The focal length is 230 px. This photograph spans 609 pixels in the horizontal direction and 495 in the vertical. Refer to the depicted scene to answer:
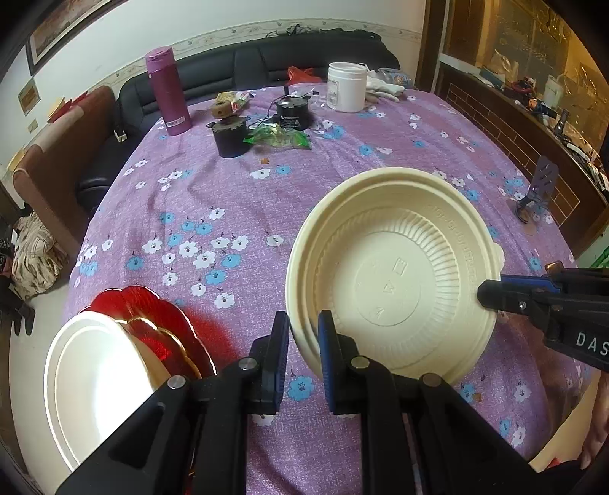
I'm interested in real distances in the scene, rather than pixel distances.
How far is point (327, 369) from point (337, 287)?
0.08 metres

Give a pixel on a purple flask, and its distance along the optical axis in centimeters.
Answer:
[169, 91], 34.3 centimeters

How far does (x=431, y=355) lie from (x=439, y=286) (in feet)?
0.17

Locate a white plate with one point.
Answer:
(91, 381)

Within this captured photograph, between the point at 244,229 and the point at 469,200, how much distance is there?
34.0cm

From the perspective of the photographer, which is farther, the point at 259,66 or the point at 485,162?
the point at 259,66

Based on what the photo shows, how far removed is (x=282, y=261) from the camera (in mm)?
241

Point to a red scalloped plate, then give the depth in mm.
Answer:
(160, 324), 171 mm

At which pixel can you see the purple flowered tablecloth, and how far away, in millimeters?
[228, 198], 293 millimeters

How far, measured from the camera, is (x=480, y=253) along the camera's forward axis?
0.13 metres

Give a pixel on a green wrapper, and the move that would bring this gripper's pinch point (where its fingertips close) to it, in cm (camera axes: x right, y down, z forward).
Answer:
(278, 137), offset (-4.2, -23.2, 22.2)

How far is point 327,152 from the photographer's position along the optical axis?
33.9 cm

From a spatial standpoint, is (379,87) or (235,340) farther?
(379,87)

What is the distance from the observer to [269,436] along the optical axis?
0.491 ft

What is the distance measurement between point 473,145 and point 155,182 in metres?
0.64

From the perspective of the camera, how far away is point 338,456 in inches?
5.47

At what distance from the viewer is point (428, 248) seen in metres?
0.16

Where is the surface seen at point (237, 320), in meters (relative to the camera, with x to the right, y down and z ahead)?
(-0.063, 0.061, 0.209)

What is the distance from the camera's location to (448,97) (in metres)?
0.95

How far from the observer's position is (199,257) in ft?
0.81

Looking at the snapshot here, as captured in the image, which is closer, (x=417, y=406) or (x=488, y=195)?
(x=417, y=406)

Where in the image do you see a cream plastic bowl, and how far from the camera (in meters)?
(396,274), 0.159 meters

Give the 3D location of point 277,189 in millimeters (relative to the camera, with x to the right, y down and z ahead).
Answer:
(-35, -88, 301)
